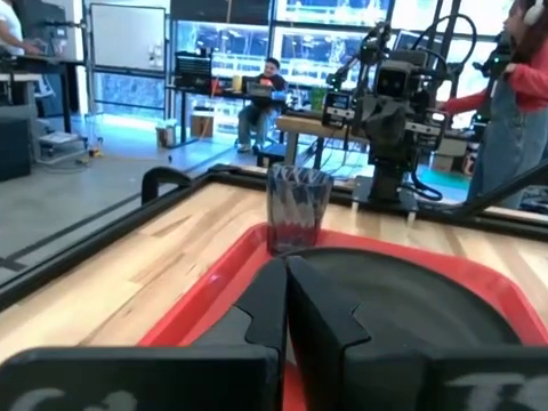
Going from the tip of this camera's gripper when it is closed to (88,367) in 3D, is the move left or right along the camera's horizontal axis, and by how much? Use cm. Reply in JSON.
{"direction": "left", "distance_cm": 2.1}

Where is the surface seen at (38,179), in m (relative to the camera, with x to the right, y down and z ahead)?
(-2.169, -0.237, 3.248)

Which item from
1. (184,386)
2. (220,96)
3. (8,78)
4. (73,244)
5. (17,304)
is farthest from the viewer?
(220,96)

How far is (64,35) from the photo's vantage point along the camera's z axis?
163.36 inches

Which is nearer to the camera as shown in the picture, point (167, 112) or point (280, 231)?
point (280, 231)

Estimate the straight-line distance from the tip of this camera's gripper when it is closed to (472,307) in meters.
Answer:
0.372

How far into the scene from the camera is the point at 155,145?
15.498 ft

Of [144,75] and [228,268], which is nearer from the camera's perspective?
[228,268]

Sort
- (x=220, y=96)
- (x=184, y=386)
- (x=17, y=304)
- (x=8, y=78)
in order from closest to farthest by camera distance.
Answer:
(x=184, y=386) < (x=17, y=304) < (x=8, y=78) < (x=220, y=96)

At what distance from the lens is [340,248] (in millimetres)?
485

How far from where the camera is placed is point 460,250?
63.0 centimetres

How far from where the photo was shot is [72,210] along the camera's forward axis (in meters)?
2.734

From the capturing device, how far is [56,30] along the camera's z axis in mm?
4029

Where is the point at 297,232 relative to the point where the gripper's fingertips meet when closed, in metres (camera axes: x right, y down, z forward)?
(0.027, 0.016, 0.389)

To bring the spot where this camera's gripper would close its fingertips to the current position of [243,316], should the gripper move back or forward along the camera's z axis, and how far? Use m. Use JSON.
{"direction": "back", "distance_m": 0.041}

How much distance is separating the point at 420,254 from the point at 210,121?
4492 millimetres

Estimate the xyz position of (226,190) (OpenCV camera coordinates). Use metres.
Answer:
(-0.102, -0.033, 0.787)

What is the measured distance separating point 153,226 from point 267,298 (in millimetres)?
538

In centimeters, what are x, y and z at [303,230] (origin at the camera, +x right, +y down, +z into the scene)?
(3.8, 3.3, 50.0)

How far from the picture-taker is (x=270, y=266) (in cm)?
9.8

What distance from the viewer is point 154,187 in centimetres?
72.4

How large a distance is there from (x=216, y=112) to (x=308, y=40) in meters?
1.406

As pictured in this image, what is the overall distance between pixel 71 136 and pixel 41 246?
2229 mm

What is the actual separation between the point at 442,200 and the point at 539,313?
358mm

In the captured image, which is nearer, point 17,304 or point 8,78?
point 17,304

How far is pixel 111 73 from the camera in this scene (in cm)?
486.3

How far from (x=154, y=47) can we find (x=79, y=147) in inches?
64.35
